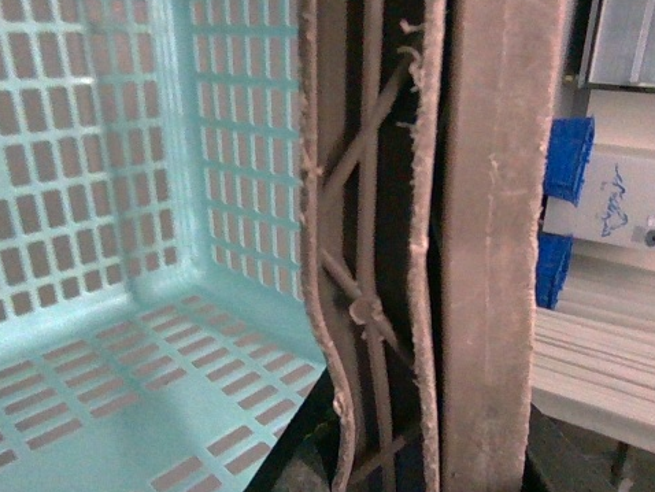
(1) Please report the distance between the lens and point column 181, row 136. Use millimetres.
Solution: 358 mm
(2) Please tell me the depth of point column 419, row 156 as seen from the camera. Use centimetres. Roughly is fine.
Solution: 7 cm
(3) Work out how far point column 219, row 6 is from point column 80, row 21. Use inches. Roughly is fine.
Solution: 3 in
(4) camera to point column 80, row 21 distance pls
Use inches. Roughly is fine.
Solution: 12 in
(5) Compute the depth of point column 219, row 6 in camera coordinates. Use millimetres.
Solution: 311 mm
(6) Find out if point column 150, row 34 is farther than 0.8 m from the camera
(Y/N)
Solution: N
